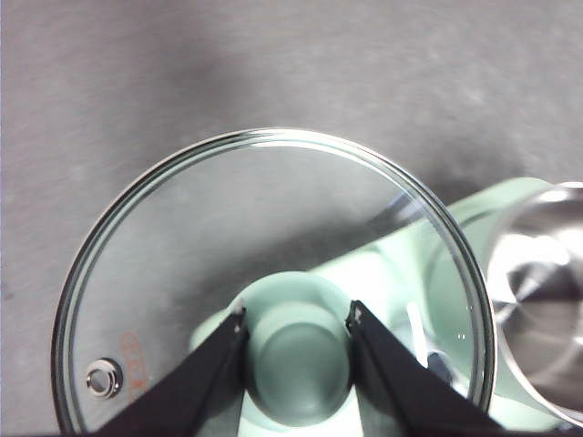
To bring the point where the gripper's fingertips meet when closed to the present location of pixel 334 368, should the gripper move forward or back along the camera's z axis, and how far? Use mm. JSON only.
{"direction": "back", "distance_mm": 22}

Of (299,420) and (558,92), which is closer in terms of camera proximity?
(299,420)

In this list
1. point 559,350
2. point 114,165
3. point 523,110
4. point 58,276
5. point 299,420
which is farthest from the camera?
point 523,110

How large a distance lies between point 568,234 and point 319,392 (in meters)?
0.292

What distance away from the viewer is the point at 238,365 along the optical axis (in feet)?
0.342

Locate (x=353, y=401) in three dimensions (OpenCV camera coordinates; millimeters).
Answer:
(22, 71, 162)

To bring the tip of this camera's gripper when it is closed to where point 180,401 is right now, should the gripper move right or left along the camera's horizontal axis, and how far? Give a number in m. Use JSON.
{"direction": "left", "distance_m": 0.022}

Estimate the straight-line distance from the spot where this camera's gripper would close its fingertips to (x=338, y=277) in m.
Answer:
0.192

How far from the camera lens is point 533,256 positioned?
328 millimetres

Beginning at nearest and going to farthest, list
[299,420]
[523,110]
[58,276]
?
[299,420] → [58,276] → [523,110]

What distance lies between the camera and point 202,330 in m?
0.359

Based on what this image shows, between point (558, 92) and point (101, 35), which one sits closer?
point (101, 35)

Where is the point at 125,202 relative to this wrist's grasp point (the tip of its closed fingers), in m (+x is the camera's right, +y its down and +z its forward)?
(-0.059, -0.035, 0.017)

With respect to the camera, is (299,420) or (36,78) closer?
(299,420)

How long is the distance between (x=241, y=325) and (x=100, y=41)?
41.0 cm

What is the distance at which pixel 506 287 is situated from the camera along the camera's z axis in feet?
1.088

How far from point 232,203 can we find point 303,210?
6.9 centimetres

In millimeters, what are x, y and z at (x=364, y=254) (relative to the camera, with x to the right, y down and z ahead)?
(53, 28, 327)

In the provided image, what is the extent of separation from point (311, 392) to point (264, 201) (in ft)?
1.014

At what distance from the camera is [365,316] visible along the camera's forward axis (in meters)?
0.109

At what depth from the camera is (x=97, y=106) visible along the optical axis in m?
0.400

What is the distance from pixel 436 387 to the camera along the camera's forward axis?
77 mm

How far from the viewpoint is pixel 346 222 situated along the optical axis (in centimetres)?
40.5

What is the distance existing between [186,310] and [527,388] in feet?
0.881

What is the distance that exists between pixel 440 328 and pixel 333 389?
0.617 feet

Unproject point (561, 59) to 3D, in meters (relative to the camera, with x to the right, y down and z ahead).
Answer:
(0.299, -0.181, 0.470)

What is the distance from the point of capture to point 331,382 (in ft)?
0.327
